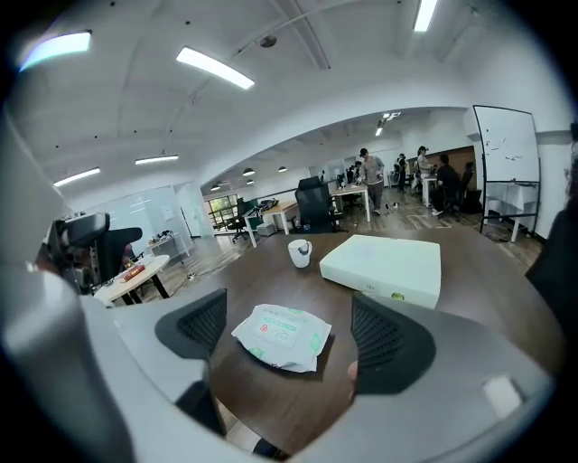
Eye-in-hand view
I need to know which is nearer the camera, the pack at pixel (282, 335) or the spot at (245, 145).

The pack at pixel (282, 335)

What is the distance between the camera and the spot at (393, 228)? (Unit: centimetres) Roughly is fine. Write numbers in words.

Two hundred eighteen centimetres

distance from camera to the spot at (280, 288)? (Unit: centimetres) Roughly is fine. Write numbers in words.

Forty-four centimetres

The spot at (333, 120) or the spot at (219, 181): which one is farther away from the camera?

The spot at (219, 181)

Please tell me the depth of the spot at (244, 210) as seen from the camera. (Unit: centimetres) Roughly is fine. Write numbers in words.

Three hundred eighty-seven centimetres

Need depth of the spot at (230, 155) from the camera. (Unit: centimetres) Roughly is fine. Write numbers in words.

Three hundred seventy centimetres

